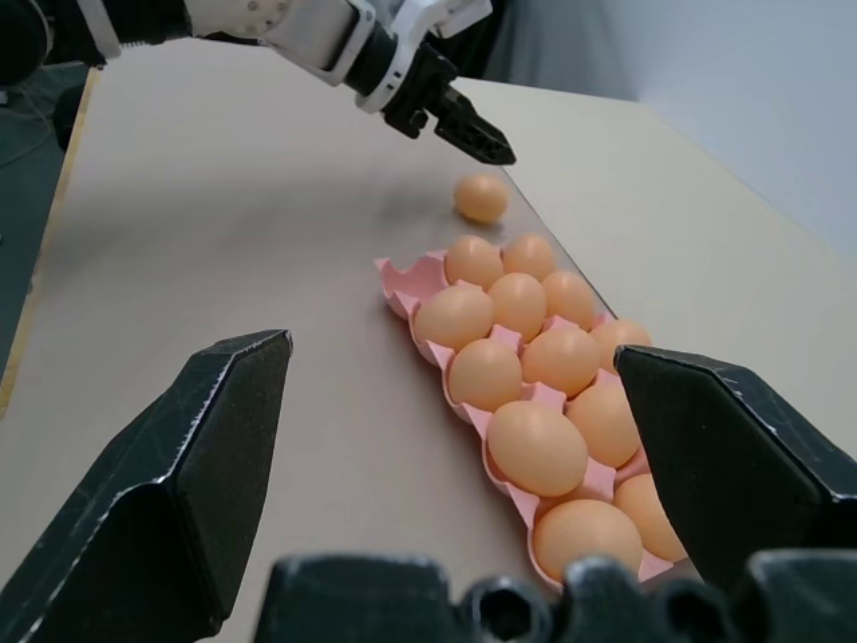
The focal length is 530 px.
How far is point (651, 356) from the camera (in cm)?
9.0
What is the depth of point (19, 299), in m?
0.29
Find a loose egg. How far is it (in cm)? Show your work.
Location: (481, 197)
Edges: (455, 187), (506, 212)
Size in the image = √((506 - 455)² + (212 - 187)²) = 57 px
Physical size ≈ 5.0 cm
Depth = focal length · physical size / size in the image = 530 · 5.0 / 57 = 46.5 cm
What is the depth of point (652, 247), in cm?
52.7
